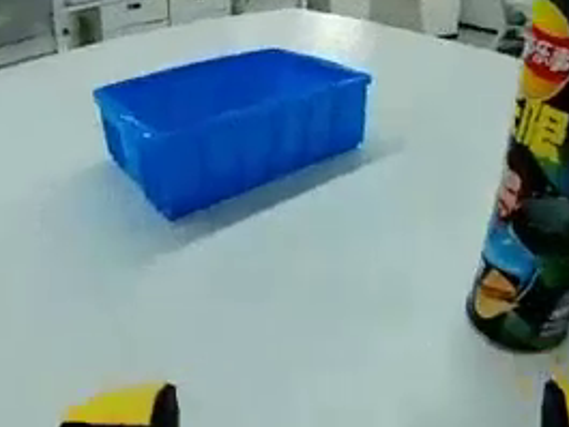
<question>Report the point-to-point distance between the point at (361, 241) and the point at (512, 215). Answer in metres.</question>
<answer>0.138 metres</answer>
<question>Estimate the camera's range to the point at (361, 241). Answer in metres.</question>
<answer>0.319 metres</answer>
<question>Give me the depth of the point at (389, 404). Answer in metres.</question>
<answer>0.206 metres</answer>
